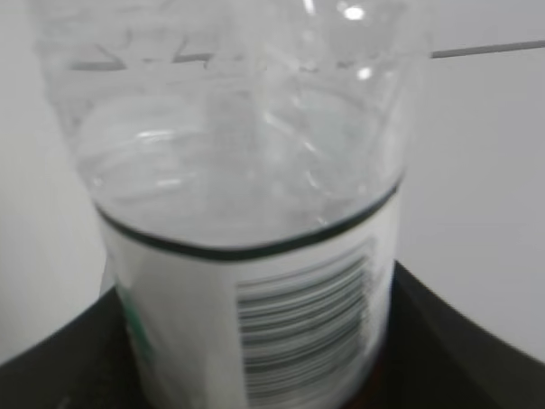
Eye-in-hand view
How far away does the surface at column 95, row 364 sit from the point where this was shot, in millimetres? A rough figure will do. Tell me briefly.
About 70 millimeters from the camera.
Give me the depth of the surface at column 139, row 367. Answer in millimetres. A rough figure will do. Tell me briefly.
About 89 millimeters from the camera.
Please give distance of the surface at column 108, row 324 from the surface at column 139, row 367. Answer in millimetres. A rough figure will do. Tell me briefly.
Approximately 13 millimeters.
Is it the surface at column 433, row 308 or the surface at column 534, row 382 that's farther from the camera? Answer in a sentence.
The surface at column 433, row 308 is more distant.
